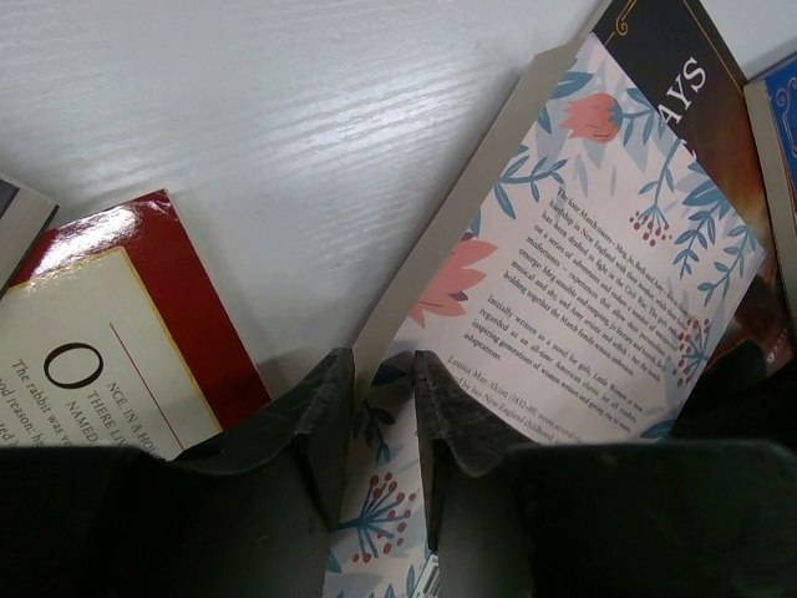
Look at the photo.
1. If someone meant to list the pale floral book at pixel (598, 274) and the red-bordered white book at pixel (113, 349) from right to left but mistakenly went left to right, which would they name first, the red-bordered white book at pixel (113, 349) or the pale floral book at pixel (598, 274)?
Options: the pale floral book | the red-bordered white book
the red-bordered white book
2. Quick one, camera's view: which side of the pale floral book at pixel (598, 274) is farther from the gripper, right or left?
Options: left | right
right
